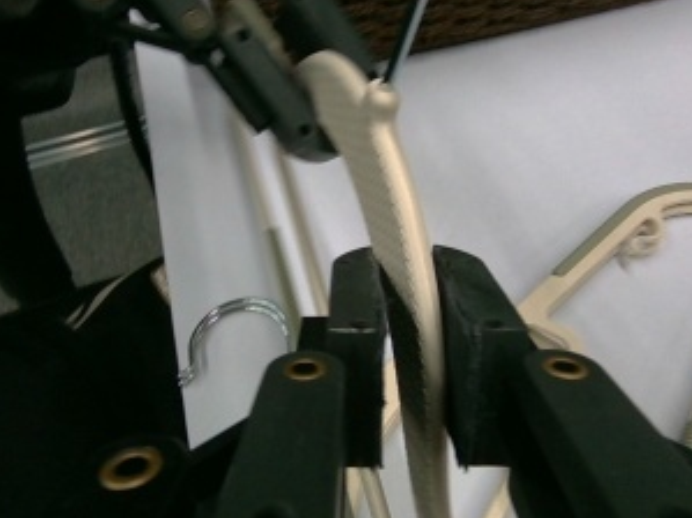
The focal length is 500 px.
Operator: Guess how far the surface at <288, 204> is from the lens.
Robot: 0.282 m
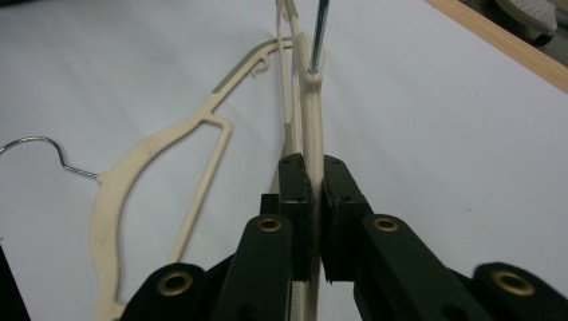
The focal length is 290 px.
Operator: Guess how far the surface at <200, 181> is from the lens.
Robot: 0.216 m
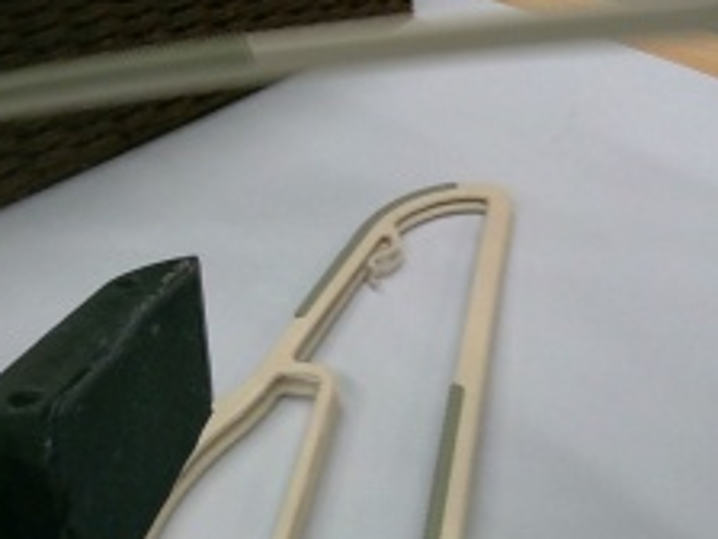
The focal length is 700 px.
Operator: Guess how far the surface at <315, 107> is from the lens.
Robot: 0.457 m
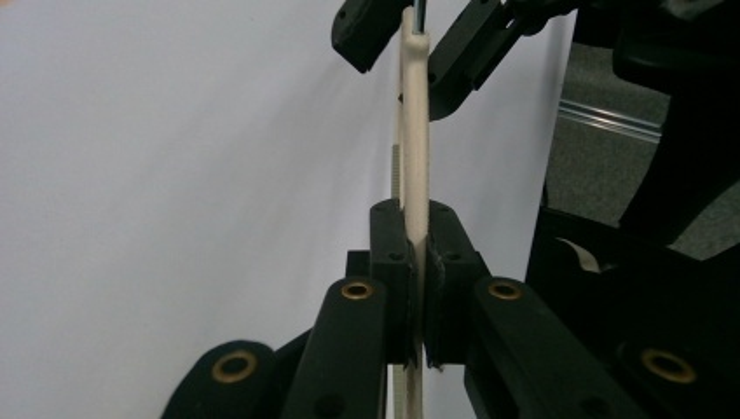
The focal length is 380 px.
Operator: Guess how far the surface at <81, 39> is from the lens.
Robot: 0.326 m
